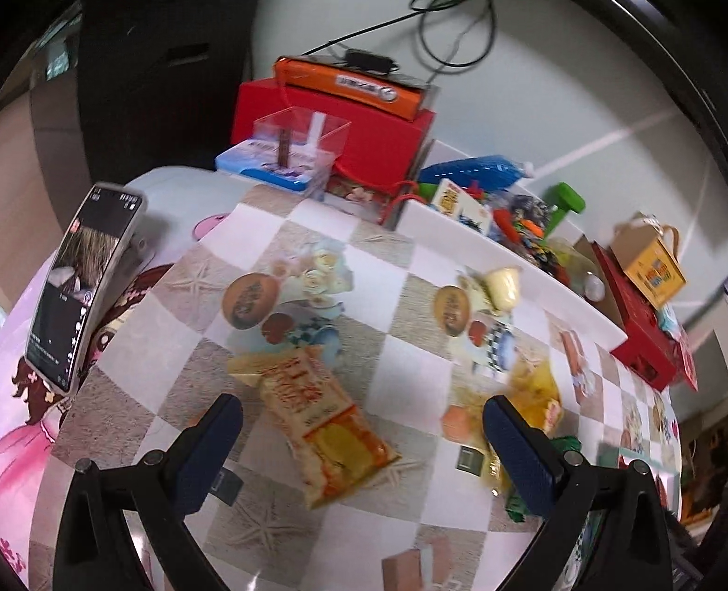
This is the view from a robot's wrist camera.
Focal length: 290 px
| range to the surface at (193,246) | 20.6 cm |
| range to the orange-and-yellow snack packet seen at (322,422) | 13.3 cm |
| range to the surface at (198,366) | 16.5 cm |
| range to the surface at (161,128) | 27.2 cm |
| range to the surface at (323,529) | 12.7 cm |
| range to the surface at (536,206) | 46.4 cm |
